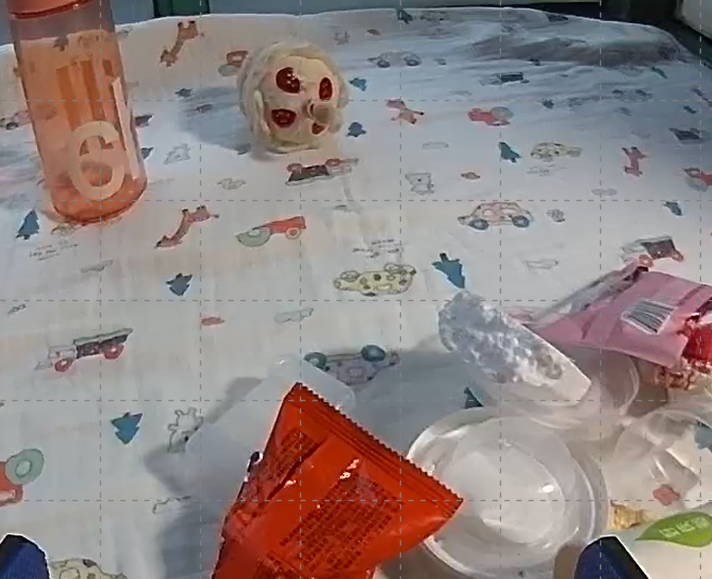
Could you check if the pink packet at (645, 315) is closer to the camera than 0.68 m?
Yes
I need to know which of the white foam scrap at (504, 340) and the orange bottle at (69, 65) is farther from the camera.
The orange bottle
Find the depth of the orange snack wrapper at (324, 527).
0.236 m
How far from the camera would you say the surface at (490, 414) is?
0.298 m
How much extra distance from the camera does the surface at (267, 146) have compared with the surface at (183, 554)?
0.247 m
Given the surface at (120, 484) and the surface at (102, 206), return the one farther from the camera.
The surface at (102, 206)
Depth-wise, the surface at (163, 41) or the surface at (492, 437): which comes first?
The surface at (492, 437)
